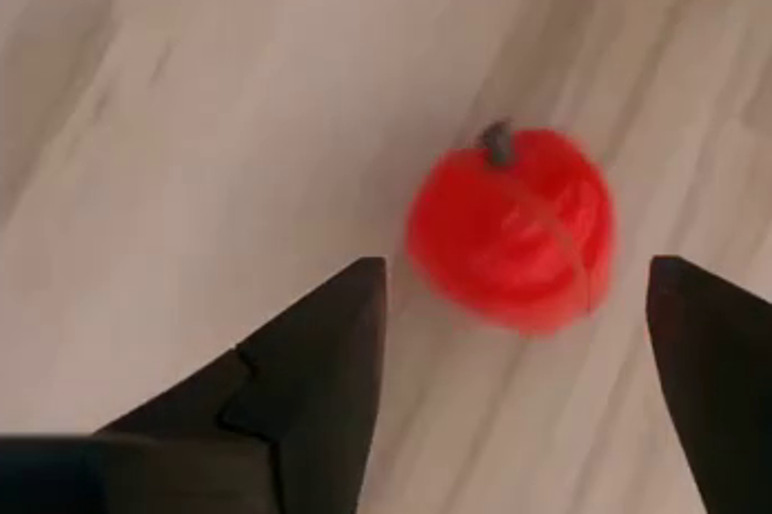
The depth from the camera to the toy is 191 mm.
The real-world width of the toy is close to 59 mm.
